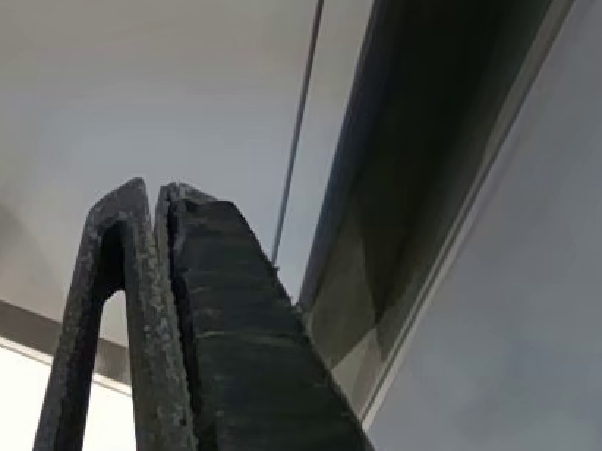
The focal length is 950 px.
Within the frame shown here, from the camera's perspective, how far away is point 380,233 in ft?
1.596

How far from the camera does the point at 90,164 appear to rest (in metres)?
0.511

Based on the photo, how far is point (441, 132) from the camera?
1.352 feet

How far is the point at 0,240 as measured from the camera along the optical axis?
0.625m

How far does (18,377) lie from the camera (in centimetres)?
77.0

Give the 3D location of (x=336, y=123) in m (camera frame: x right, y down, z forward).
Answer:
(0.012, -0.045, 0.427)

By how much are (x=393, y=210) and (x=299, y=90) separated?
0.277ft

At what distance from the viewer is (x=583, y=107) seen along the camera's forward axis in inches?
10.70

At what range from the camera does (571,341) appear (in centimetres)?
37.2

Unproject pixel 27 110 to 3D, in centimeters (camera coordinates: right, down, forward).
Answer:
(-14.7, -6.2, 48.5)

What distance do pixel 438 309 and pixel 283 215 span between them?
0.140m

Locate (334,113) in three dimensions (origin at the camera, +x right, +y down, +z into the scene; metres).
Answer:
(0.011, -0.049, 0.421)

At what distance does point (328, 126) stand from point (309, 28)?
0.057 metres

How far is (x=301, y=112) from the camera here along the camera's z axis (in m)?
0.426

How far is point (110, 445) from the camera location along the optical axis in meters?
0.797
